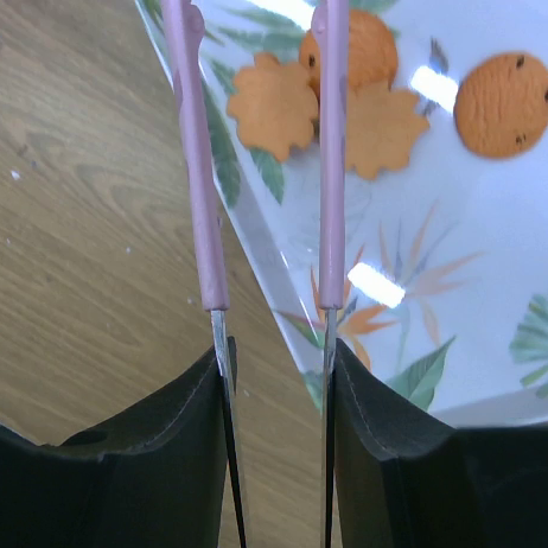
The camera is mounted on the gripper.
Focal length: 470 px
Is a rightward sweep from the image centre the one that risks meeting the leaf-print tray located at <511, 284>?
yes
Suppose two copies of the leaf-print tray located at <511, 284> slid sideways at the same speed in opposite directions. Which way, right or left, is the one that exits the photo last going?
left
